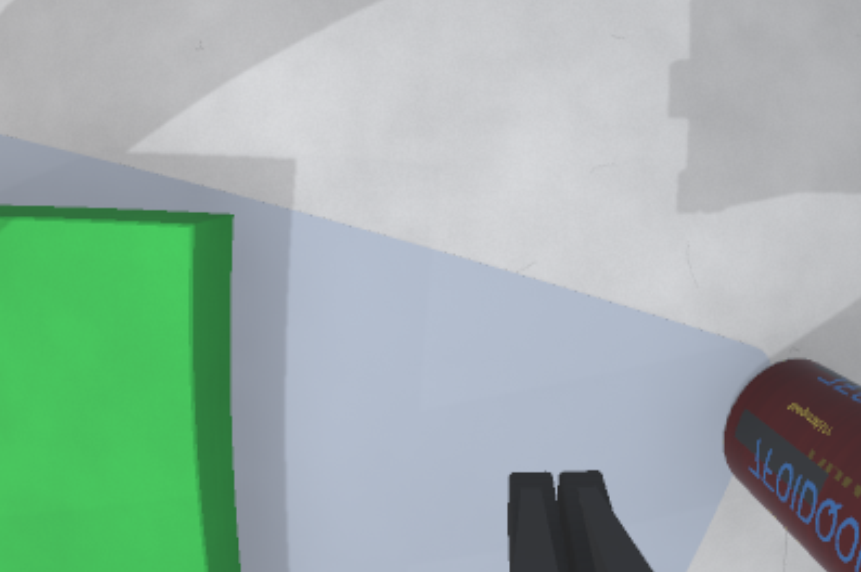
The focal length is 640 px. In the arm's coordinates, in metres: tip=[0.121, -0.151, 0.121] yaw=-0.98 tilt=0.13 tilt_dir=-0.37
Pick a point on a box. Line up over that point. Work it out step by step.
Box: pixel (90, 462)
Where the gripper would land: (486, 333)
Gap right in the image ≈ -0.122 m
Gap up in the image ≈ -0.025 m
Image right, in the arm's axes = (cos(yaw), sin(yaw)) = (cos(-0.98), sin(-0.98)) = (0.557, -0.830)
Image up, in the arm's axes = (-sin(yaw), cos(yaw)) = (0.830, 0.557)
Move = gap right × image right + gap up × image up = -0.122 × (0.557, -0.830) + (-0.025) × (0.830, 0.557) = (-0.089, 0.087) m
Goal = tip + move = (0.121, -0.151) + (-0.089, 0.087) = (0.032, -0.064) m
Length of the move = √((-0.089)² + 0.087²) = 0.124 m
Lined up to begin with (within 0.02 m)? 0.124 ≥ 0.02, so no
